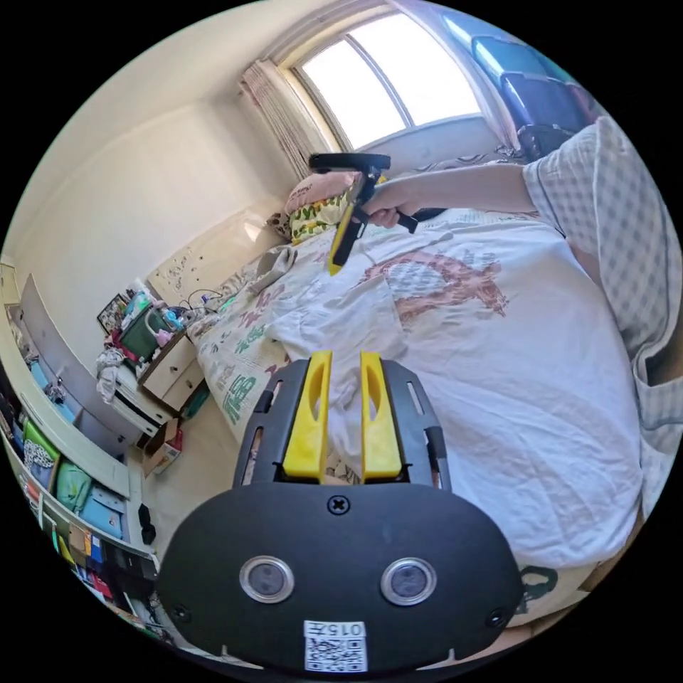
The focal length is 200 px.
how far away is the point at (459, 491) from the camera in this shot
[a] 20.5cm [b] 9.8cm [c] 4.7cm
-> [b] 9.8cm
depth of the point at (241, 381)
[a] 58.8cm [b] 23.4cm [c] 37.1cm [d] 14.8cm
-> [c] 37.1cm
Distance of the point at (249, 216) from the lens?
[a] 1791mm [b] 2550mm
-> [a] 1791mm
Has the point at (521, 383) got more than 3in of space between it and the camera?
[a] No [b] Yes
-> [b] Yes
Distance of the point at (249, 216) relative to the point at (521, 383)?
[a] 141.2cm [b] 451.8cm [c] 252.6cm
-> [c] 252.6cm
